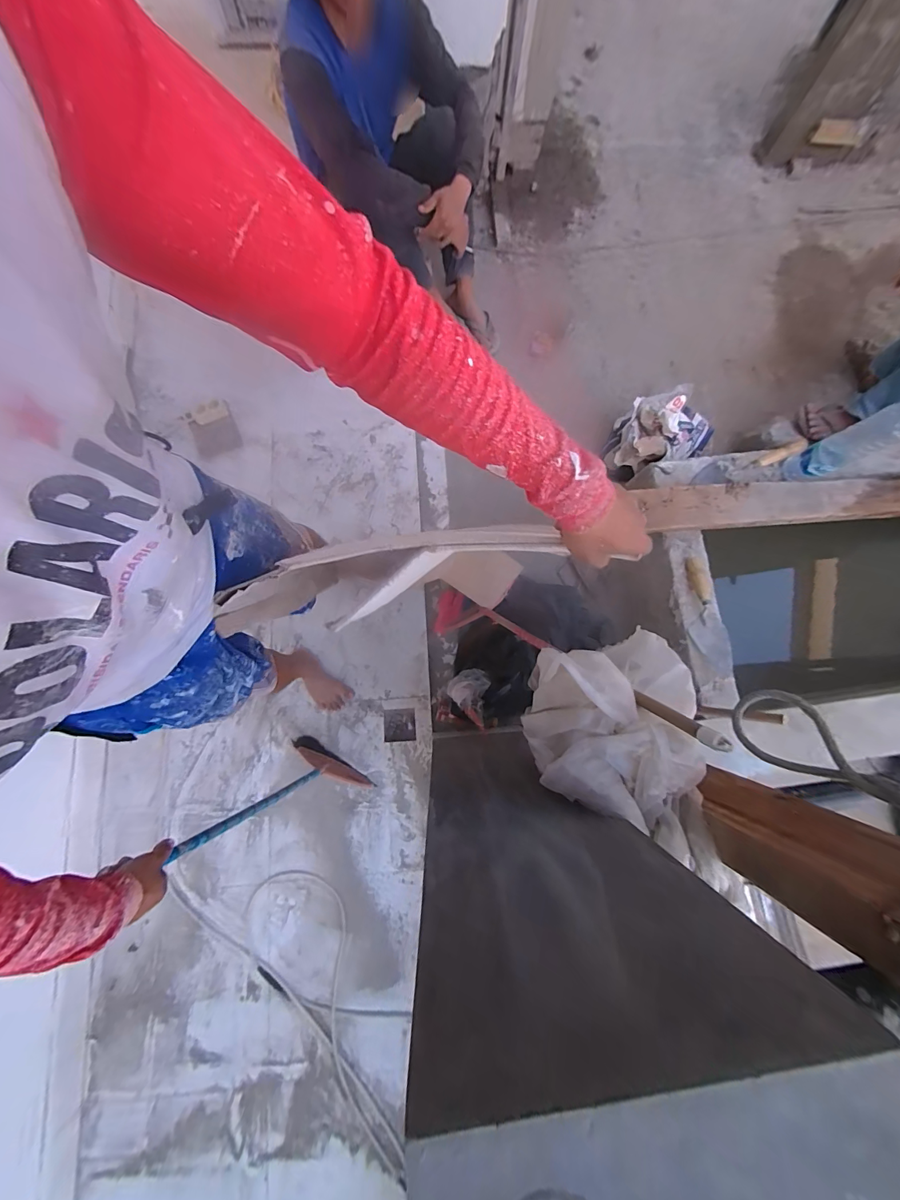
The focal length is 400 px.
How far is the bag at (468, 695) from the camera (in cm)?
106.1
